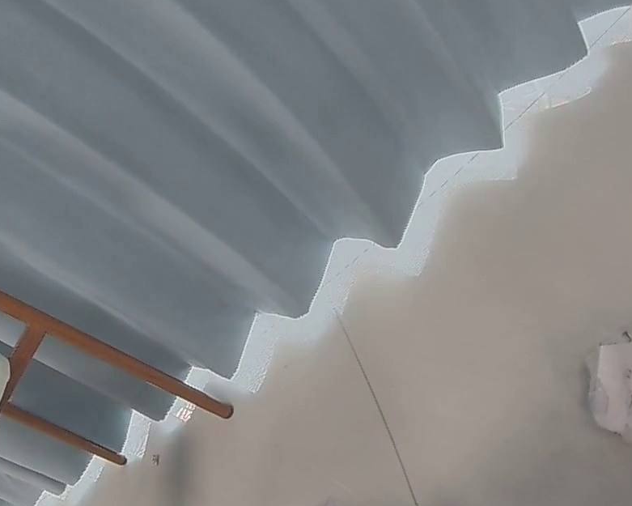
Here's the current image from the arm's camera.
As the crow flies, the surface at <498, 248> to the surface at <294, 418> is 38 cm.
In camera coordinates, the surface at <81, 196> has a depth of 56 cm.
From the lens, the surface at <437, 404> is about 52 cm away.
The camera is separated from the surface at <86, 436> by 76 cm.
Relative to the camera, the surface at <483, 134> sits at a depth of 68 cm.
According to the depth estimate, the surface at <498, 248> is 61 cm from the camera.
